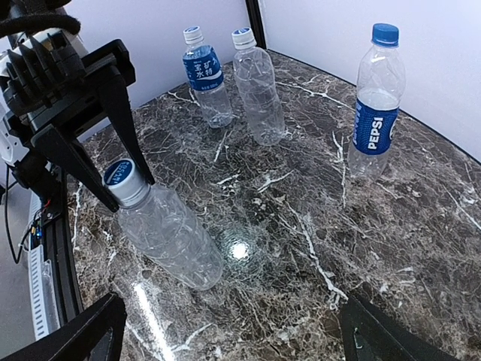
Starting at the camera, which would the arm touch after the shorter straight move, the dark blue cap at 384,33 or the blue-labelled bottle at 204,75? the dark blue cap
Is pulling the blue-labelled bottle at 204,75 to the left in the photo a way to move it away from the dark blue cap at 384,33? yes
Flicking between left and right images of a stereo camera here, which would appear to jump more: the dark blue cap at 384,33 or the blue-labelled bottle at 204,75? the dark blue cap
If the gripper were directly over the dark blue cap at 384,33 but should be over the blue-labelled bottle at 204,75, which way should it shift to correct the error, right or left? left
